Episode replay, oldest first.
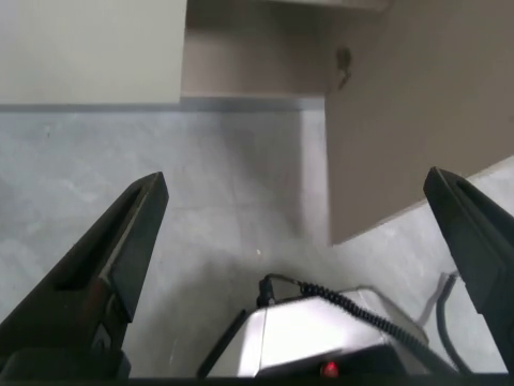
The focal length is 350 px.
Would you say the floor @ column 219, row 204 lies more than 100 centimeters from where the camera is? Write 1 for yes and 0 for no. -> 0
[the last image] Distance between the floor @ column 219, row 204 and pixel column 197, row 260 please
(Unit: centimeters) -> 14.3 centimeters
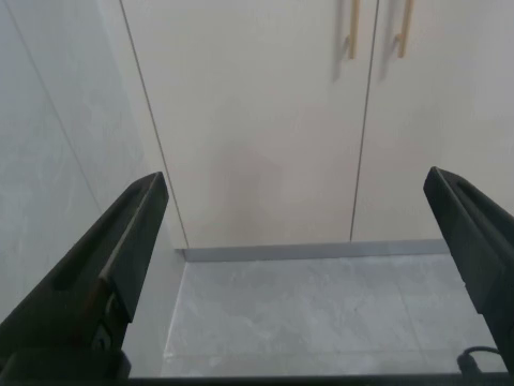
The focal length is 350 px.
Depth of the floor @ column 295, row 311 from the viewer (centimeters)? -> 79.6 centimeters
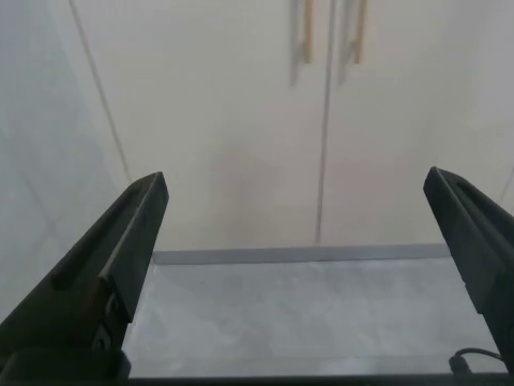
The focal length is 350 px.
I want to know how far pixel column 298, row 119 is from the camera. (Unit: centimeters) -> 59.6 centimeters
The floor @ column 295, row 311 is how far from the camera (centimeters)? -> 79.5 centimeters
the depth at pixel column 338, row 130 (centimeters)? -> 60.8 centimeters
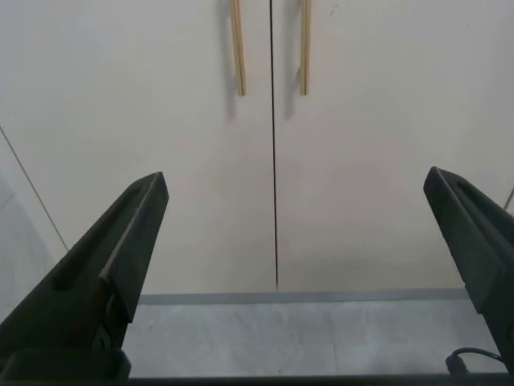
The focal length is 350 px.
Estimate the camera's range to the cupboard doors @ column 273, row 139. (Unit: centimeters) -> 47.4 centimeters
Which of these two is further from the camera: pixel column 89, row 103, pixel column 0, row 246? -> pixel column 0, row 246
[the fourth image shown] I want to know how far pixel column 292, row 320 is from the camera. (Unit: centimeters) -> 75.6 centimeters
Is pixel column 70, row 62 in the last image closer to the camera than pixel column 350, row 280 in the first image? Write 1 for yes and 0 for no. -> 1
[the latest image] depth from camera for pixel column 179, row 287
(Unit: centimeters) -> 67.8 centimeters
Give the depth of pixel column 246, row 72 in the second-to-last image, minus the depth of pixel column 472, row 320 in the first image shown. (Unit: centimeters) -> -38.5 centimeters
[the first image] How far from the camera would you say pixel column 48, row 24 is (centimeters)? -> 50.7 centimeters
